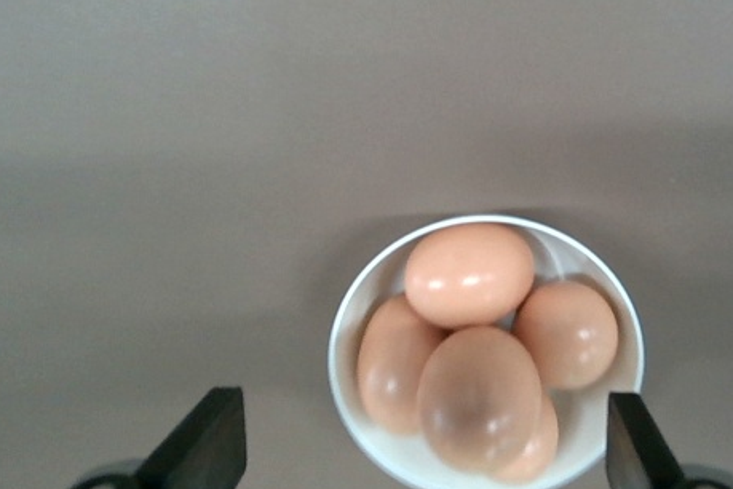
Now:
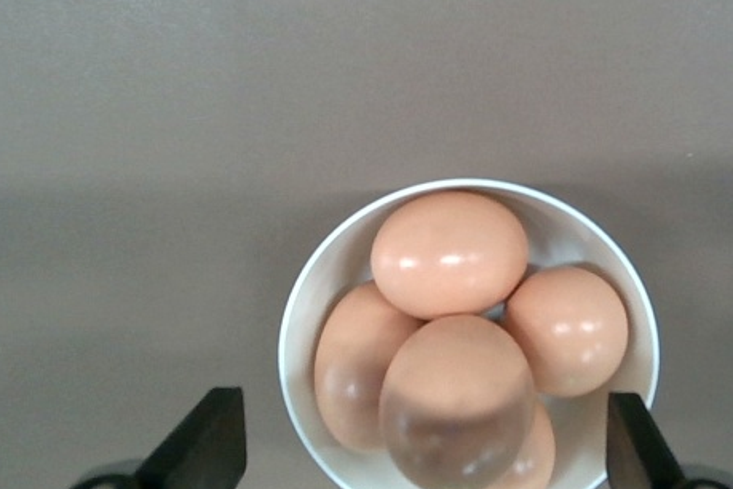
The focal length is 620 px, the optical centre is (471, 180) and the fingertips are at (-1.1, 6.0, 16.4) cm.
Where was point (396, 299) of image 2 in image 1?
[426, 313]
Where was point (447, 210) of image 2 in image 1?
[468, 239]
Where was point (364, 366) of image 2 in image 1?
[401, 367]
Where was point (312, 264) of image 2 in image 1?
[356, 286]
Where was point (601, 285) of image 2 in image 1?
[596, 298]
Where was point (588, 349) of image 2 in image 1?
[585, 352]
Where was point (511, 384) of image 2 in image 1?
[522, 384]
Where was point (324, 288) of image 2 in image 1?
[364, 300]
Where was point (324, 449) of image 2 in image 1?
[367, 433]
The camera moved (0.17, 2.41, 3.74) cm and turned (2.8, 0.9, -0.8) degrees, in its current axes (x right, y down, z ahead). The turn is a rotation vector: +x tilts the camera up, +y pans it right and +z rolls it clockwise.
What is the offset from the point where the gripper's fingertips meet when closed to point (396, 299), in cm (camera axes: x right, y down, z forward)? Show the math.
Same point in image 1: (426, 313)
Lens distortion: small
Without the rotation = (426, 313) rotated by (-2.8, -0.9, 0.8) degrees = (414, 345)
Disparity in y = 345 - 299 = 46 px
Pixels from centre = 345 - 180 = 165 px
Depth = (focal length × move down - pixels from centre × move ahead) / disparity = (620 × 2.41 - 165 × 3.74) / 46 = (1494.2 - 617.1) / 46 = 877.1 / 46 = 19.1 cm
Right of the camera = (x - centre x) × depth / focal length = (396 - 471) × 19.1 / 620 = -2.3 cm
Down from the camera = (y - centre y) × depth / focal length = (299 - 180) × 19.1 / 620 = 3.7 cm
Offset = (right, down, depth) - fingertips = (-2.3, 3.7, 19.1) - (-1.1, 6.0, 16.4) = (-1.2, -2.3, 2.7) cm
Between the fingers? no
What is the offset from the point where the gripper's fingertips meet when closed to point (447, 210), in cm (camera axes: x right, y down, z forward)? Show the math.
Same point in image 1: (468, 239)
Lens distortion: small
Without the rotation = (468, 239) rotated by (-2.8, -0.9, 0.8) degrees = (457, 270)
Disparity in y = 270 - 210 = 60 px
Pixels from centre = 270 - 180 = 90 px
Depth = (focal length × move down - pixels from centre × move ahead) / disparity = (620 × 2.41 - 90 × 3.74) / 60 = (1494.2 - 336.6) / 60 = 1157.6 / 60 = 19.3 cm
Right of the camera = (x - centre x) × depth / focal length = (447 - 471) × 19.3 / 620 = -0.7 cm
Down from the camera = (y - centre y) × depth / focal length = (210 - 180) × 19.3 / 620 = 0.9 cm
Offset = (right, down, depth) - fingertips = (-0.7, 0.9, 19.3) - (-1.1, 6.0, 16.4) = (0.4, -5.1, 2.9) cm
Between the fingers? no
